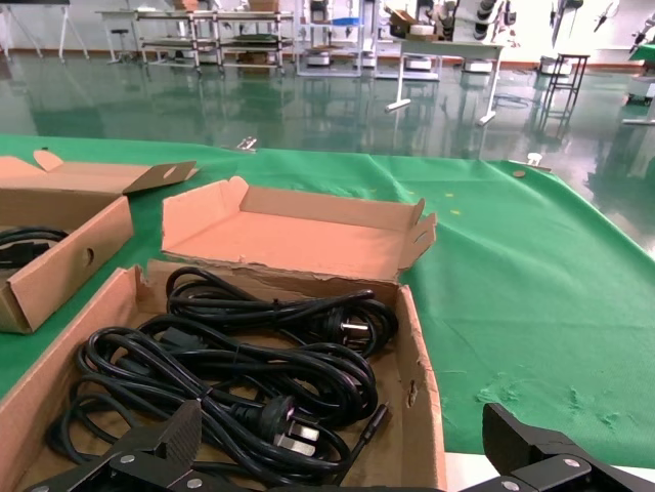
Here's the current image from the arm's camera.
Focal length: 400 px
<question>Please tell me the depth of point <603, 80> as seen from the camera.</question>
<answer>around 4.085 m</answer>
<question>What's the range from the camera to the box wall at <423, 359>?</question>
<answer>around 0.259 m</answer>
<question>the depth at point <367, 220>?</question>
<answer>around 0.499 m</answer>
